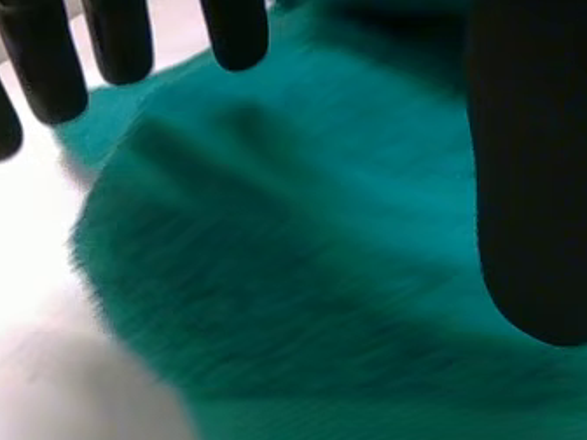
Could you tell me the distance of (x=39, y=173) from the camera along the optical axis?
0.35 metres

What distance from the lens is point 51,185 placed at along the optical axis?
1.080ft

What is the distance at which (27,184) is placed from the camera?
1.120ft

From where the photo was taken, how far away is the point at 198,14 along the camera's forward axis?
50.6 centimetres
